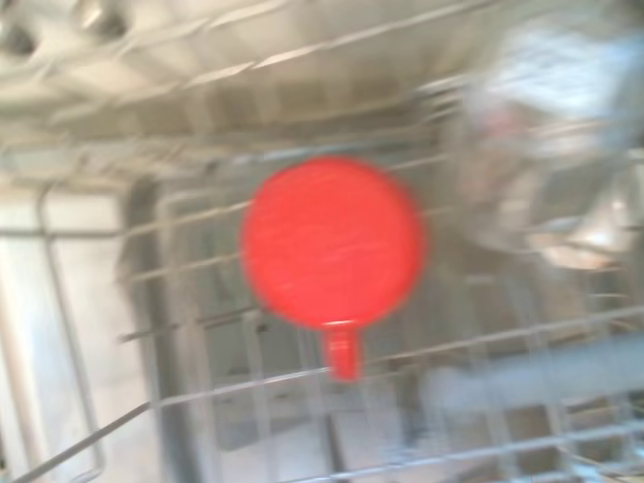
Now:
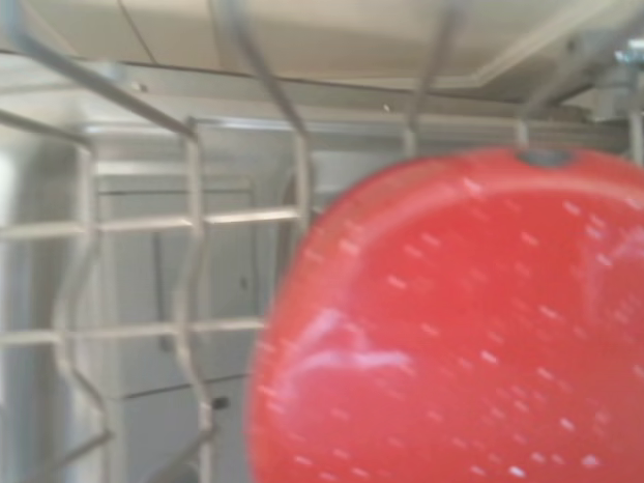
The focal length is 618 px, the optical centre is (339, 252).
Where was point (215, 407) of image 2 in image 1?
[261, 330]
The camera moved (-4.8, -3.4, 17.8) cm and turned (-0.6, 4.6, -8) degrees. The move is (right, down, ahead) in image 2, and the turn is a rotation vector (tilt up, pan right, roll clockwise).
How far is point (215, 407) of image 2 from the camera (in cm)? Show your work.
Same point in image 1: (261, 330)
Lens distortion: small
With the camera's turn undone = (261, 330) rotated by (0.6, -4.6, 8) degrees = (200, 309)
Disparity in y = 309 - 407 = -98 px
Pixels from centre = 309 - 252 = 57 px
Depth = (focal length * move down - pixels from centre * move ahead) / disparity = (618 * (-3.4) - 57 * 17.8) / (-98) = (-2101.2 - 1014.6) / (-98) = -3115.8 / (-98) = 31.8 cm
